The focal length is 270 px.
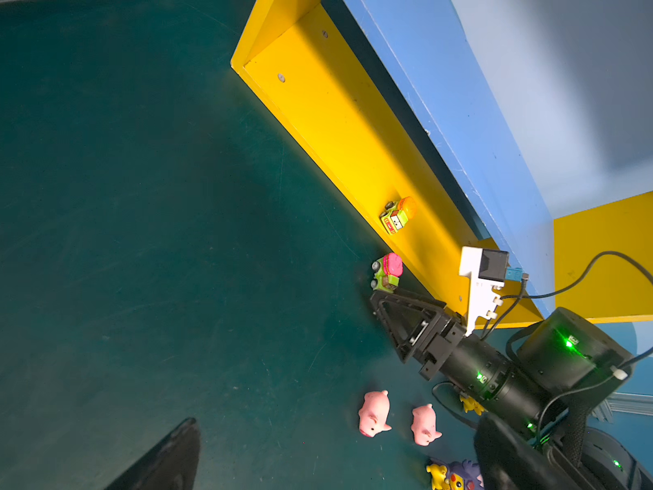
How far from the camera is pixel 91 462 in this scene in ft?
0.570

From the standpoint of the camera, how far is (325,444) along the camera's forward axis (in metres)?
0.269

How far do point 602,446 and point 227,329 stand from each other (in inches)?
13.94

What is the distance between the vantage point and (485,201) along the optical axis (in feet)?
0.963

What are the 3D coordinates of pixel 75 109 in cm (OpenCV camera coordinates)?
(-18.4, -9.3, 21.9)

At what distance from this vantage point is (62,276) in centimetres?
19.0

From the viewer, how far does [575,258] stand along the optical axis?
399 millimetres

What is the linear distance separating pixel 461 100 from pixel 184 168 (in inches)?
11.49

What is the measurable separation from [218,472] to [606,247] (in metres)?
0.541

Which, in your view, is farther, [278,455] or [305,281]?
[305,281]

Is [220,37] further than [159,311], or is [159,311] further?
[220,37]

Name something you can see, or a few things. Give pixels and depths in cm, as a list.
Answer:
- orange-topped car [398, 215]: 36.5 cm
- pink-topped car [387, 272]: 34.1 cm

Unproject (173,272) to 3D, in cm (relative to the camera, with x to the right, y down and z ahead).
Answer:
(-12.4, 2.2, 22.8)

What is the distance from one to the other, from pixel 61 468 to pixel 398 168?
452mm

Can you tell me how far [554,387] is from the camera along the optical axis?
223 mm

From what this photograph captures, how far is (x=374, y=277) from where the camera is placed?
0.357 meters

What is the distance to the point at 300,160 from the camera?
334mm

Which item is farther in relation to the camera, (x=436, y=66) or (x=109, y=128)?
(x=436, y=66)
